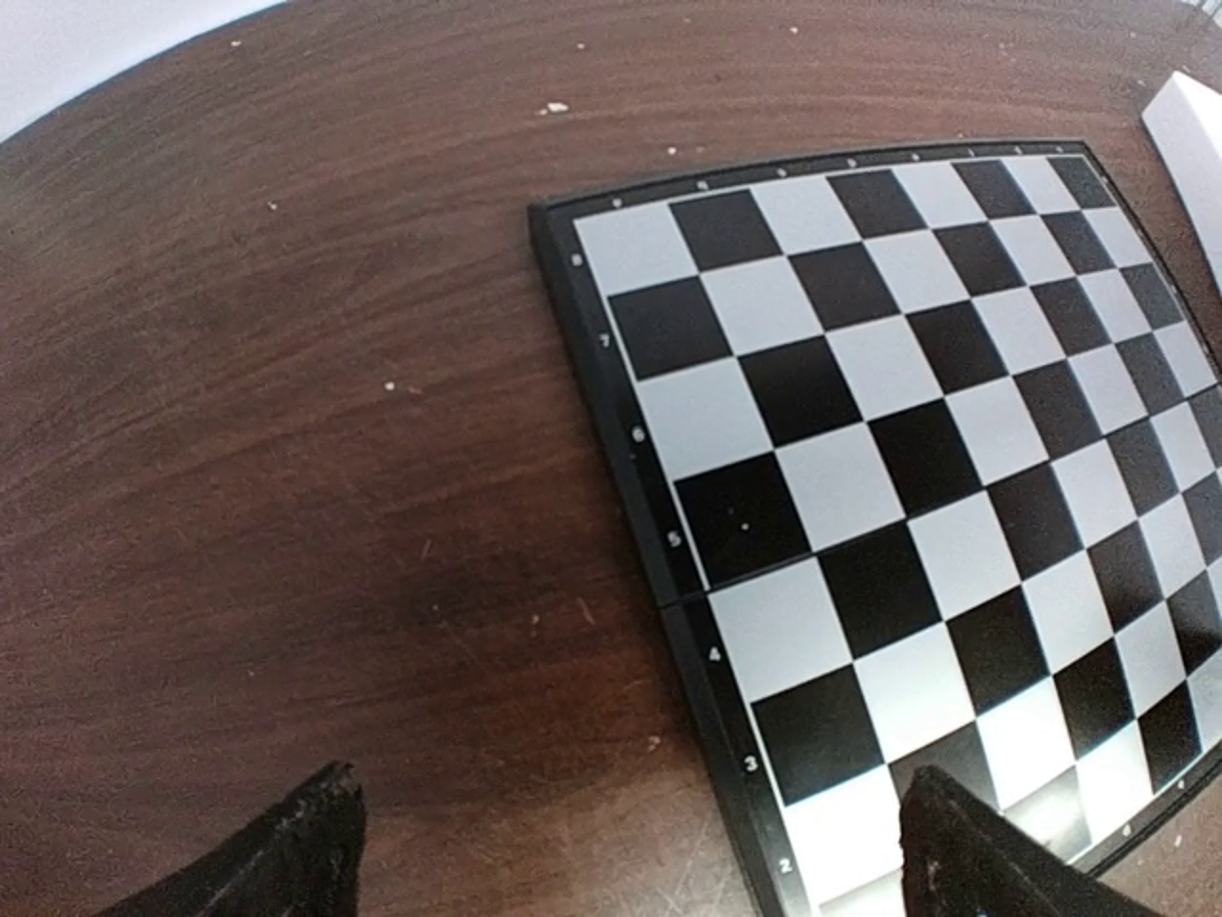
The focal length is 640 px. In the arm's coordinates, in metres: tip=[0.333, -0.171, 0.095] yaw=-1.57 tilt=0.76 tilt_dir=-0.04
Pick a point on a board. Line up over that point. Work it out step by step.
Board: at (902, 386)
Spot straight below the gripper: (623, 758)
Error right in the picture ≈ 0.087 m
Error up in the picture ≈ 0.110 m
Picture right, in the arm's axes = (cos(yaw), sin(yaw)) = (cos(-1.57), sin(-1.57)) = (0.001, -1.000)
Picture up, in the arm's axes = (-sin(yaw), cos(yaw)) = (1.000, 0.001)
Move = error right × picture right + error up × picture up = 0.087 × (0.001, -1.000) + 0.110 × (1.000, 0.001) = (0.110, -0.087) m
Goal = tip + move = (0.333, -0.171) + (0.110, -0.087) = (0.443, -0.258) m
Length of the move = √(0.110² + (-0.087)²) = 0.140 m
Already lined up (within 0.02 m)? 0.140 ≥ 0.02, so no
